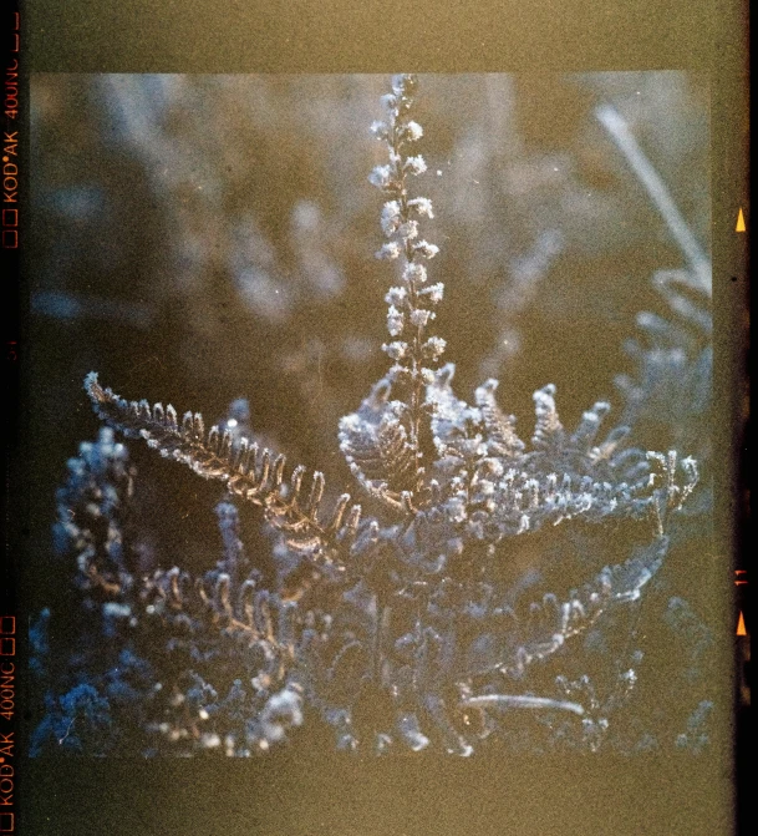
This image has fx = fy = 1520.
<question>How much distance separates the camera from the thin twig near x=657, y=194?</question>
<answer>About 84.5 cm.</answer>
